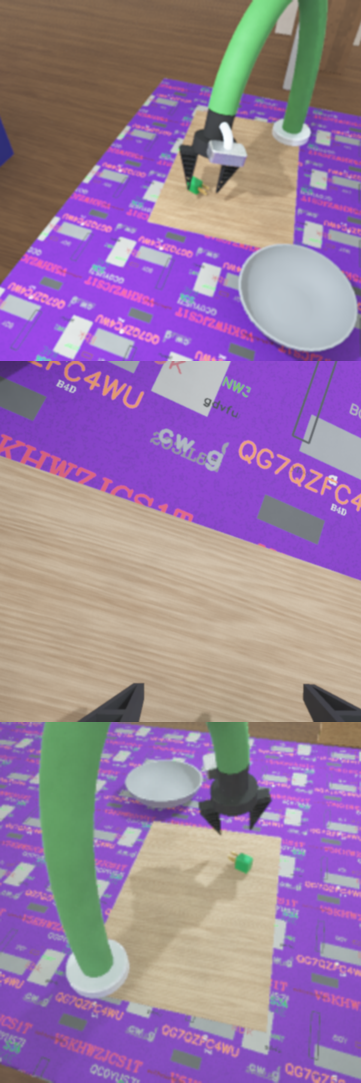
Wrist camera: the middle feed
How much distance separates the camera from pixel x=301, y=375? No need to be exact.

Its depth is about 7 in.

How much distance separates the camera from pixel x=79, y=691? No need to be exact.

Its depth is about 6 in.

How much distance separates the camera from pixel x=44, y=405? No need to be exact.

Its depth is about 6 in.

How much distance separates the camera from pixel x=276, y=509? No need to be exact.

Its depth is about 7 in.

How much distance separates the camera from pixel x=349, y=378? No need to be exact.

Its depth is about 7 in.

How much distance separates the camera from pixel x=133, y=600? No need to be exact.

Its depth is about 6 in.

